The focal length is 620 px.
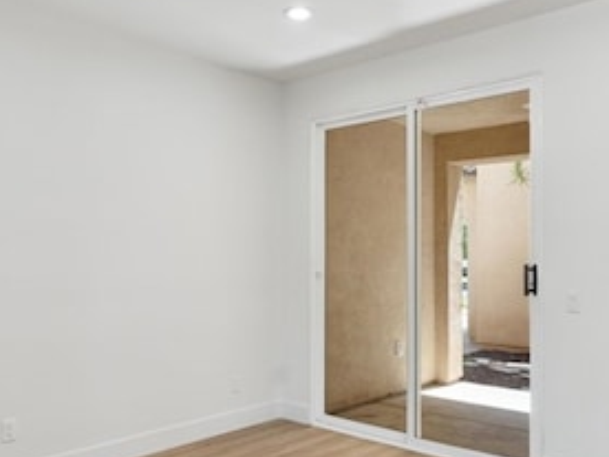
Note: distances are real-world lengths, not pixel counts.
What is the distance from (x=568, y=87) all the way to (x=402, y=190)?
1.40 m

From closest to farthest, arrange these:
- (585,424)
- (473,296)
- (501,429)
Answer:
(585,424) → (501,429) → (473,296)

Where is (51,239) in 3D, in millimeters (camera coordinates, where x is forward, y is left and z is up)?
(3746, 1527, -76)

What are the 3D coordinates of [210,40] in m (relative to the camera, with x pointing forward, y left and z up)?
(4.28, 0.64, 1.25)

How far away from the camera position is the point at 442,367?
5.18 metres

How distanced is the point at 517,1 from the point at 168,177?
2494 mm

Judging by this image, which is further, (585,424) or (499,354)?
(499,354)

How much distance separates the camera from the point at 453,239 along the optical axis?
17.6ft

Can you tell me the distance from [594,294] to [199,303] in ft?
8.75

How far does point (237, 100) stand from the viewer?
498cm

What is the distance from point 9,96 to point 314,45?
198cm

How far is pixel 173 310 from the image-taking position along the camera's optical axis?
14.5ft

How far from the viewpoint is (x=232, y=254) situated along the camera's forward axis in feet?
16.0

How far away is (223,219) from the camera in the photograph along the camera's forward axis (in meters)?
4.83

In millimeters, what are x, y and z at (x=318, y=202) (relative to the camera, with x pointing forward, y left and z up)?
(5114, -115, 202)

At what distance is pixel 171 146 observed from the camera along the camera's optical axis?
14.7 ft

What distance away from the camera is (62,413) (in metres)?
3.74

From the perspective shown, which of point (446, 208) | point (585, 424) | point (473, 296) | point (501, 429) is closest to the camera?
point (585, 424)

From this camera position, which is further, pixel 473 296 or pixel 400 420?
pixel 473 296

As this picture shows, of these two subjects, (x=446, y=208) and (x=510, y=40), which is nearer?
(x=510, y=40)

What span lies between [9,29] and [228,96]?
66.7 inches

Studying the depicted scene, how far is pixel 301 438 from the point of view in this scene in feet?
15.1

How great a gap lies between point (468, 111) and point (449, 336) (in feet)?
6.31
